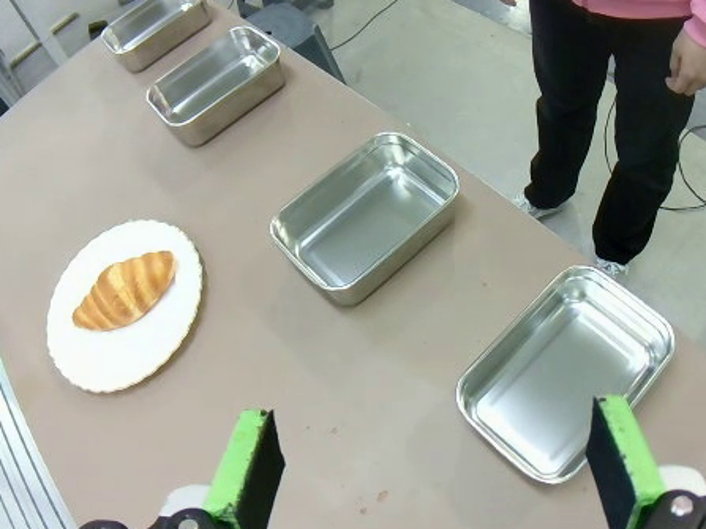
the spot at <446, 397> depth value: 51.9 cm
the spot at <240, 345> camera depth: 59.3 cm
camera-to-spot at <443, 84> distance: 199.8 cm
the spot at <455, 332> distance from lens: 54.8 cm
